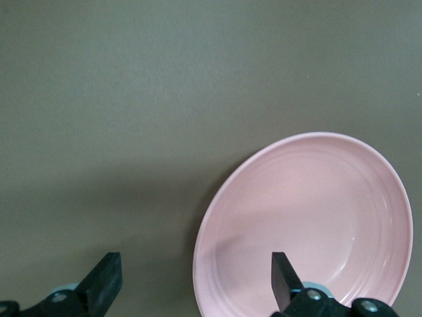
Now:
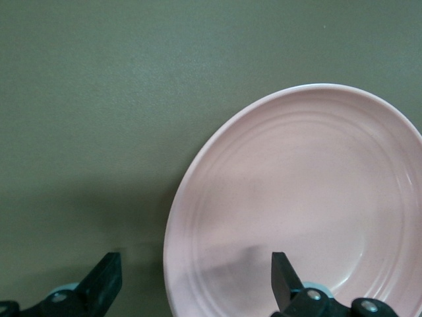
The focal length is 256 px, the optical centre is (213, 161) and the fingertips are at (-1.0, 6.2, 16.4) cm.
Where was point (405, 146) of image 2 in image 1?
[384, 179]
